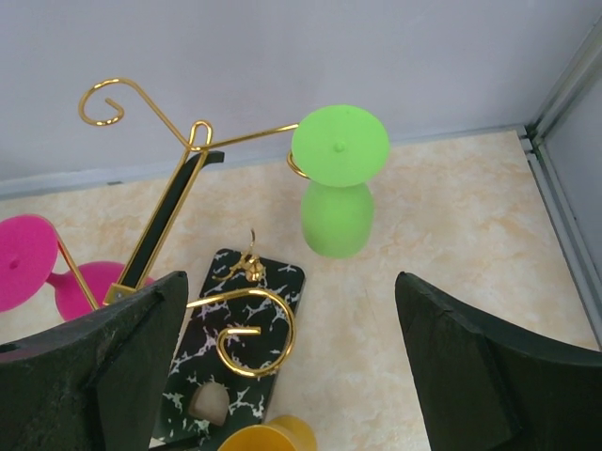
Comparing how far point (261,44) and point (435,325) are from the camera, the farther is point (261,44).
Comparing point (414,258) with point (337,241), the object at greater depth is point (414,258).
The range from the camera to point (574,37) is 46.8 centimeters.
